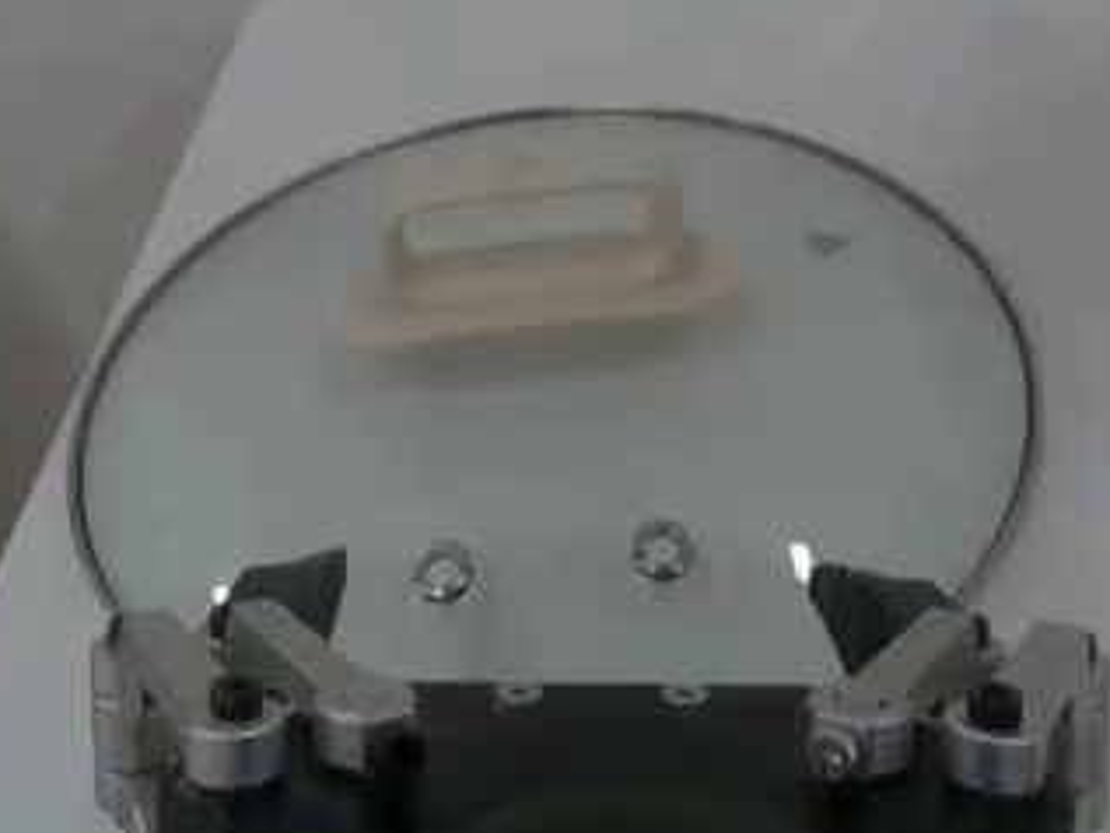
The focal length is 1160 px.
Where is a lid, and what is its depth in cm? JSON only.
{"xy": [597, 362], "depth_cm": 34.4}
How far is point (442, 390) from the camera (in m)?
0.340
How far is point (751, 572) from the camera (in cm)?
28.0
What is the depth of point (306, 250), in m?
0.401
